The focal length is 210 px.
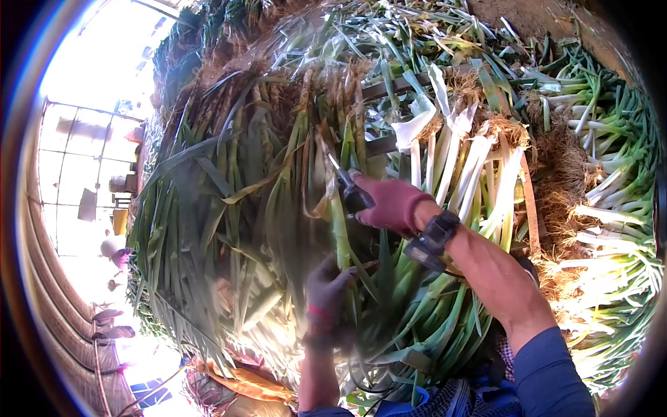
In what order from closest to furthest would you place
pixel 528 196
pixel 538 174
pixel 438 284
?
pixel 438 284 < pixel 528 196 < pixel 538 174

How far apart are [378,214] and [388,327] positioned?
239 millimetres

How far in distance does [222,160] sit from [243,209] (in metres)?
0.137

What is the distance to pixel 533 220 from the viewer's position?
350 mm

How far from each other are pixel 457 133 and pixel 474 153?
56 mm

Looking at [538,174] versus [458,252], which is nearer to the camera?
[458,252]

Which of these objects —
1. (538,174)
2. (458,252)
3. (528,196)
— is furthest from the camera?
(538,174)

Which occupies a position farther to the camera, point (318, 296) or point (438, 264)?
point (318, 296)

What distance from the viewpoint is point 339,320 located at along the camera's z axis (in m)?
0.330

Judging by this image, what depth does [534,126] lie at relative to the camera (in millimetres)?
488

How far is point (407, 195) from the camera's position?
30.1 centimetres

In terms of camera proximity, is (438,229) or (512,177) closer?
(438,229)

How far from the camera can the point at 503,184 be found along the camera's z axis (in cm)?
36.3

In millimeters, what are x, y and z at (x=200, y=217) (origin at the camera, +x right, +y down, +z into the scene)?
(-351, 14, 419)

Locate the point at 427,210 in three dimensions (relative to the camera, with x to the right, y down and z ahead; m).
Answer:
(0.108, -0.001, 0.274)

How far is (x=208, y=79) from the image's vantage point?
5.112 feet

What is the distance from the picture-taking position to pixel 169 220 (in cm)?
38.4

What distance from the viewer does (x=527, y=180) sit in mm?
360

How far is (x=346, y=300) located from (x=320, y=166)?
0.283m

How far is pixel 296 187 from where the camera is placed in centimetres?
46.0

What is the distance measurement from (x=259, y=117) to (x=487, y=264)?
1.896 feet

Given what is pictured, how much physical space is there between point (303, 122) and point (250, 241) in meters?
0.334

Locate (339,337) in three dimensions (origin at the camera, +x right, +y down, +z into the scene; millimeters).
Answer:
(-14, 221, 327)
